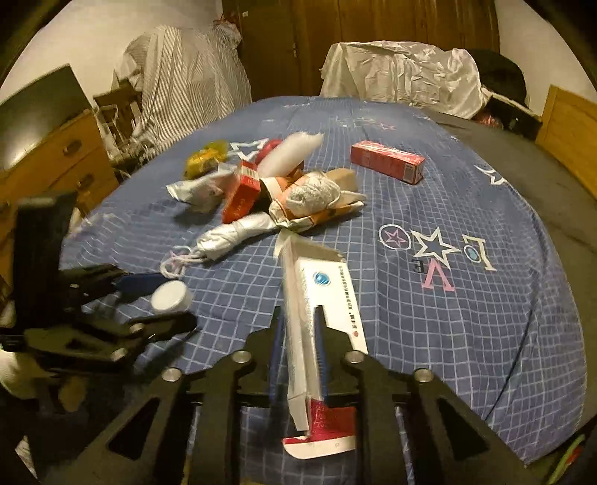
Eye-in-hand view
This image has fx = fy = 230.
In this image, the depth of pixel 312,366 is roughly 4.0 inches.
The distance from the camera to the flat white box near 320,297 is 5.5 inches.
The scene depth at pixel 325,341 is 3.6 inches.
Measured from the camera, pixel 429,88 is 37.7 inches away.
Of pixel 353,148 and pixel 133,115, the lower depth value goes to pixel 353,148.
The distance of the flat white box near 320,297 from pixel 114,283 is about 7.0 inches.
